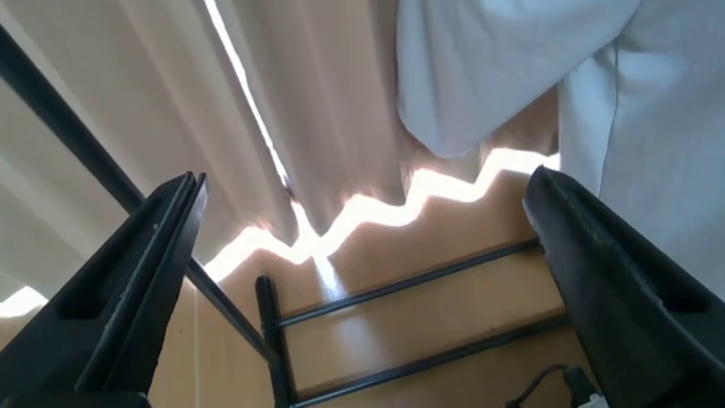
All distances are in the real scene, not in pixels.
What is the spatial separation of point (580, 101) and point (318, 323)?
611mm

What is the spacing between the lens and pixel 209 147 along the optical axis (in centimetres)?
73.9

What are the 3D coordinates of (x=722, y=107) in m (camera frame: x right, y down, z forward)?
(0.309, -0.083, 0.392)

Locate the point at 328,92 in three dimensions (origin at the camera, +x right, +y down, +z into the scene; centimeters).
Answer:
(-5.8, -18.8, 72.8)

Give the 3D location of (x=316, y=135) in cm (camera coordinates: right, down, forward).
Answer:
(-8.5, -12.5, 78.5)

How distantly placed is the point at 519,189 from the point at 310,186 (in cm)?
46.9

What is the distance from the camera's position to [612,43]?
1.377ft

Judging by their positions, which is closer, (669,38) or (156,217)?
(156,217)

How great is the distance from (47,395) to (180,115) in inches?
26.02

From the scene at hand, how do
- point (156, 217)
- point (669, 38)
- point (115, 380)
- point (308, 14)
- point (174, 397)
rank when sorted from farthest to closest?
point (174, 397), point (308, 14), point (669, 38), point (156, 217), point (115, 380)

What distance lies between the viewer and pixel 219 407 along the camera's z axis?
79.9 cm

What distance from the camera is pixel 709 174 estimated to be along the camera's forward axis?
1.406 feet

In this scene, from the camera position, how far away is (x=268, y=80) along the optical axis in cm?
66.1

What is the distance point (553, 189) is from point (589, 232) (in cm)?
2.7

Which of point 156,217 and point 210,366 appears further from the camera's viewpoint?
point 210,366

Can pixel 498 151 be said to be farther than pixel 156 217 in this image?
Yes

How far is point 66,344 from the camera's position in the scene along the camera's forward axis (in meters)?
0.09

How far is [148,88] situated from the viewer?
0.62 meters

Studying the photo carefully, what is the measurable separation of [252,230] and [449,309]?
446mm

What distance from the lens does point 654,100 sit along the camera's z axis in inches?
16.87

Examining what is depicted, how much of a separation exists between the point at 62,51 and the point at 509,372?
0.85 meters

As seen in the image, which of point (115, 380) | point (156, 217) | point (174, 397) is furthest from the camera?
point (174, 397)

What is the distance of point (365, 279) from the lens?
90.6 cm
